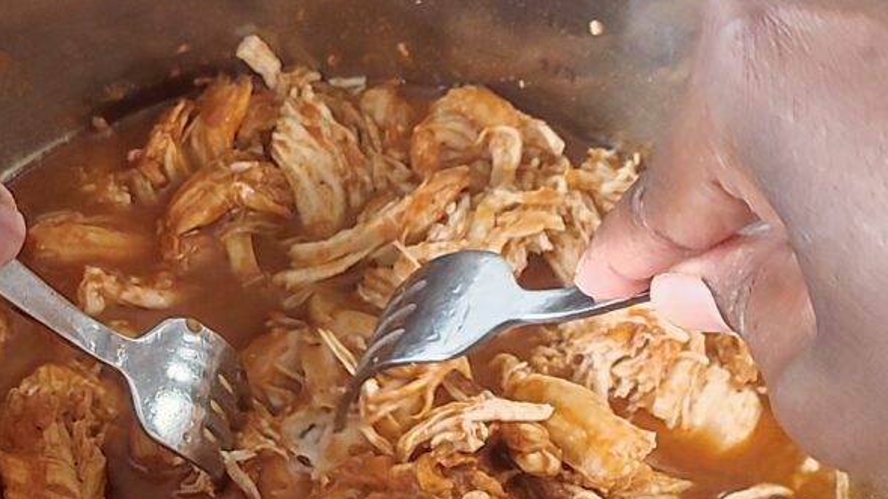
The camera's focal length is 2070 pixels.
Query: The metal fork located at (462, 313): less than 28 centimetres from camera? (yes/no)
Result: No
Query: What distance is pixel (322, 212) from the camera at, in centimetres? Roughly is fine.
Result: Somewhere near 53 centimetres.
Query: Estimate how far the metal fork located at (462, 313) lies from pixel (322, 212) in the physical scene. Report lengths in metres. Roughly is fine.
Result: Around 0.06 metres.
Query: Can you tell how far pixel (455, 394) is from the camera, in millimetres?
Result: About 489 millimetres from the camera.
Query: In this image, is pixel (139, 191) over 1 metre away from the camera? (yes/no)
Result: No
